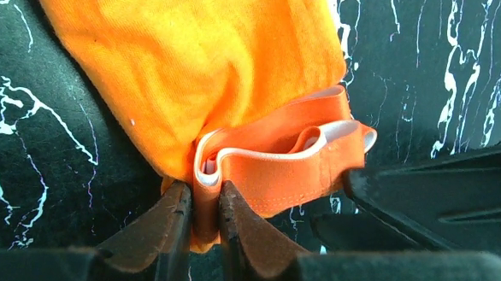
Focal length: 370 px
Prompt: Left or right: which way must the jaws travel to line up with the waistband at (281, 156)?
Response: Right.

